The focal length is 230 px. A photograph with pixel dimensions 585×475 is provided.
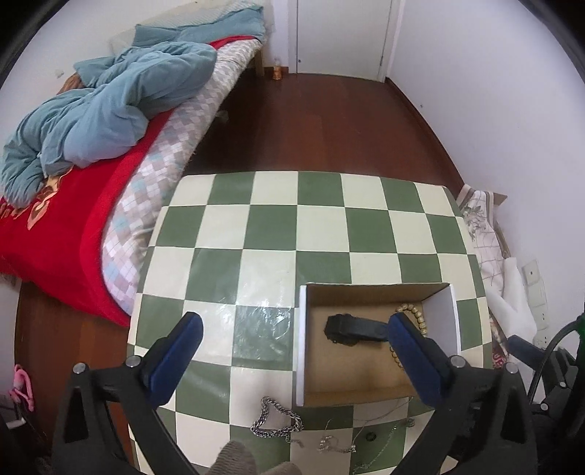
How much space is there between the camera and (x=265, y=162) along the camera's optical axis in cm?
104.1

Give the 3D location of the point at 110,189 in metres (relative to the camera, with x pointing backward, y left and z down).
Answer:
(-0.315, 0.358, -0.115)

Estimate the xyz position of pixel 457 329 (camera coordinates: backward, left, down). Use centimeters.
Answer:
(-19.1, -18.4, 9.1)

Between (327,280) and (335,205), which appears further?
(335,205)

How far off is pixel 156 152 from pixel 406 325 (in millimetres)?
549

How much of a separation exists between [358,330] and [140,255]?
359 millimetres

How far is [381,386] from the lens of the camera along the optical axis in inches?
8.96

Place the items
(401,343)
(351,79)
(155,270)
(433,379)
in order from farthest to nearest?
(351,79) > (155,270) > (401,343) > (433,379)

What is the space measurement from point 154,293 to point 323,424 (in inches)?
11.45

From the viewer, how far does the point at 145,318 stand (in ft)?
0.856

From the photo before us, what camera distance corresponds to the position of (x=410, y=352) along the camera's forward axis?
0.082m

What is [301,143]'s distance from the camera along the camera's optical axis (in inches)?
43.79

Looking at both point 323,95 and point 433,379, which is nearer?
point 433,379

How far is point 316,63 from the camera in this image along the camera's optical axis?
1559 millimetres

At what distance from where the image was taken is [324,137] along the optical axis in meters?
1.143

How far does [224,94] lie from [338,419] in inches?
37.37

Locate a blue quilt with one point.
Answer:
[121,106]

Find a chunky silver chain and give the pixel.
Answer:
(278, 420)

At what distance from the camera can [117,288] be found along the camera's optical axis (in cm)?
29.9

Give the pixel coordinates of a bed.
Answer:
(73,234)
